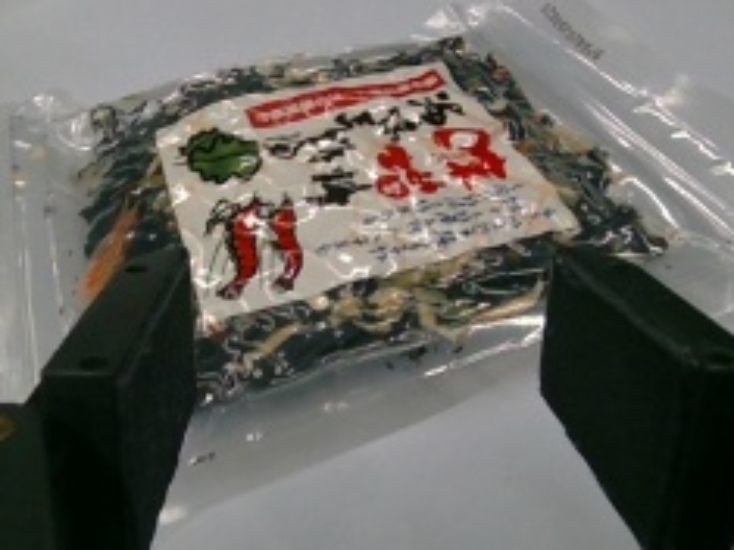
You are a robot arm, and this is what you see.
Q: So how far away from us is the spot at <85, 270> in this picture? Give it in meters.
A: 0.209
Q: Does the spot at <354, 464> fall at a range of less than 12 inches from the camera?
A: yes
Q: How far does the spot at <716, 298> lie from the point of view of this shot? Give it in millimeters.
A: 220
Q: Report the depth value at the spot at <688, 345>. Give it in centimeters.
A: 7.6
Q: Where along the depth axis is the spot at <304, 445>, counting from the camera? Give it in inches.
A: 7.1
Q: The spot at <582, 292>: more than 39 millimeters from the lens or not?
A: yes
